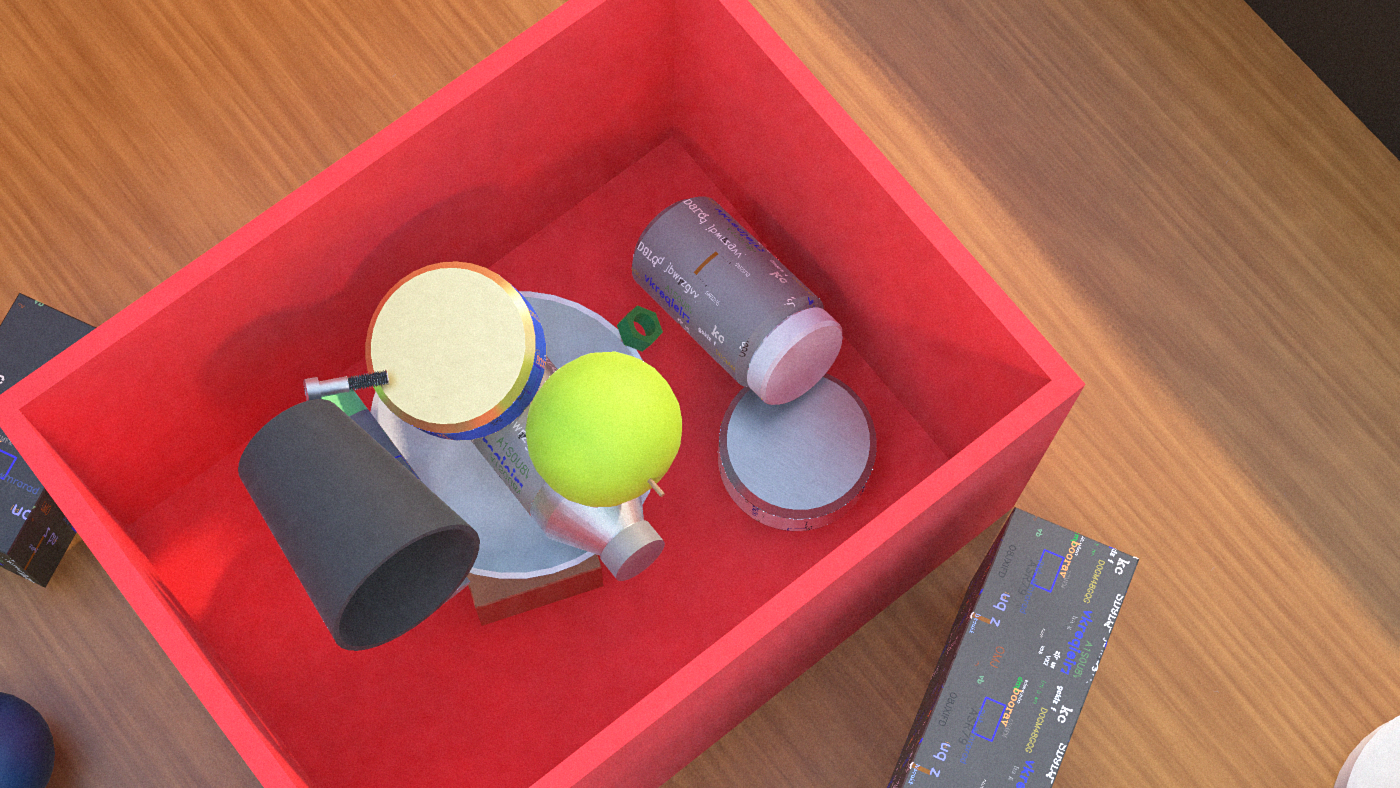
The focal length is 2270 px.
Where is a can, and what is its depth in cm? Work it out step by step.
Position in the image: (456, 351)
Edges: (377, 307), (535, 394)
Apparent size = sqrt((535 - 377)**2 + (394 - 307)**2) = 180 px
True size ~ 8.9 cm
Distance = focal length * true size / apparent size = 2270 * 8.9 / 180 = 112.2 cm
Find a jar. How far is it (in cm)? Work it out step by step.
Position in the image: (736, 300)
Edges: (652, 220), (819, 379)
Apparent size = sqrt((819 - 652)**2 + (379 - 220)**2) = 231 px
True size ~ 12.3 cm
Distance = focal length * true size / apparent size = 2270 * 12.3 / 231 = 120.9 cm
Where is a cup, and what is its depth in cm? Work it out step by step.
Position in the image: (355, 524)
Edges: (254, 436), (432, 613)
Apparent size = sqrt((432 - 254)**2 + (613 - 436)**2) = 251 px
True size ~ 11.9 cm
Distance = focal length * true size / apparent size = 2270 * 11.9 / 251 = 107.6 cm
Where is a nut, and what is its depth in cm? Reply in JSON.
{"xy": [648, 324], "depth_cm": 117.9}
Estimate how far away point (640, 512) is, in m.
1.126
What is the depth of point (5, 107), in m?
1.309
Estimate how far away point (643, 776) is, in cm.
111.7
